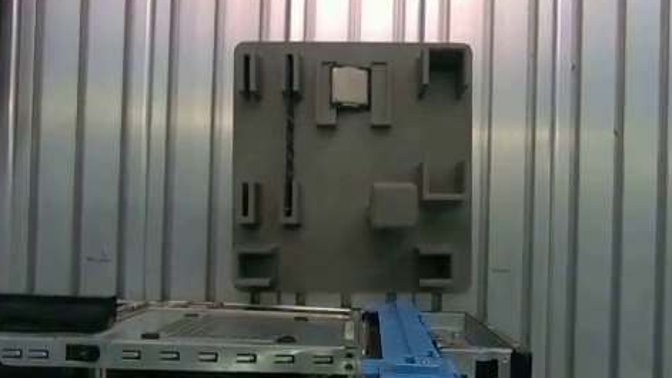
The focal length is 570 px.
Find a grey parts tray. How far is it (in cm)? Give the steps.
Position in the image: (353, 198)
Endpoints: (352, 44), (352, 291)
Size in pixels = 291 - 44 = 247 px
Actual size: about 21.4 cm
Depth = focal length * actual size / size in pixels = 570 * 21.4 / 247 = 49.4 cm
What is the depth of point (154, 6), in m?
0.501
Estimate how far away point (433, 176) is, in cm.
48.9
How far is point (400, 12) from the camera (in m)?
0.504
